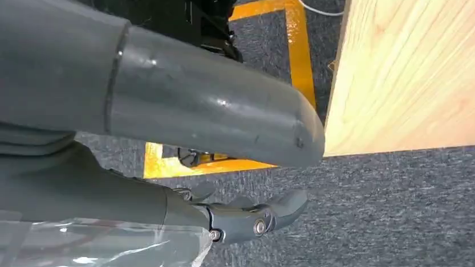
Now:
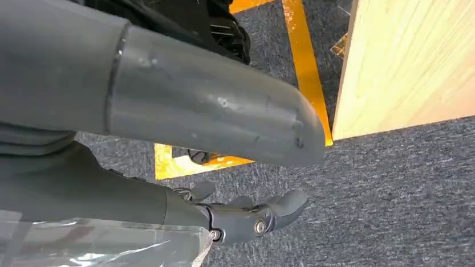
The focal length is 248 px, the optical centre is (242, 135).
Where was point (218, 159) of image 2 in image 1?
[207, 164]
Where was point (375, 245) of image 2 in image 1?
[351, 264]
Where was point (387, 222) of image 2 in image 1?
[365, 243]
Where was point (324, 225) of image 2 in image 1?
[304, 240]
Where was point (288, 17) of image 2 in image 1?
[290, 29]
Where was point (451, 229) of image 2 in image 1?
[425, 255]
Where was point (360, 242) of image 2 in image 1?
[337, 260]
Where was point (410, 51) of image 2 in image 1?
[395, 88]
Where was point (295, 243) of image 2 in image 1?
[273, 255]
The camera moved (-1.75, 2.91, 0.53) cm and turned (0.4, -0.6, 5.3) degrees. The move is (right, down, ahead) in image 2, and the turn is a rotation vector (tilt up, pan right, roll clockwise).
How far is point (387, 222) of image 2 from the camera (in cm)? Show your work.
In image 1: (365, 243)
Lens distortion: small
Corrected for the turn = (365, 243) rotated by (-0.4, 0.6, -5.3) degrees = (378, 234)
Parallax in y = 234 - 222 = 12 px
Pixels from centre = 234 - 135 = 99 px
Depth = (focal length × move down - pixels from centre × move ahead) / parallax = (248 × 2.91 - 99 × 0.53) / 12 = (721.68 - 52.47) / 12 = 669.21 / 12 = 55.8 cm
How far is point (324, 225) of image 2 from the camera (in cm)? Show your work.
In image 1: (304, 240)
Lens distortion: small
Corrected for the turn = (304, 240) rotated by (-0.4, 0.6, -5.3) degrees = (317, 236)
Parallax in y = 236 - 225 = 11 px
Pixels from centre = 236 - 135 = 101 px
Depth = (focal length × move down - pixels from centre × move ahead) / parallax = (248 × 2.91 - 101 × 0.53) / 11 = (721.68 - 53.53) / 11 = 668.15 / 11 = 60.7 cm
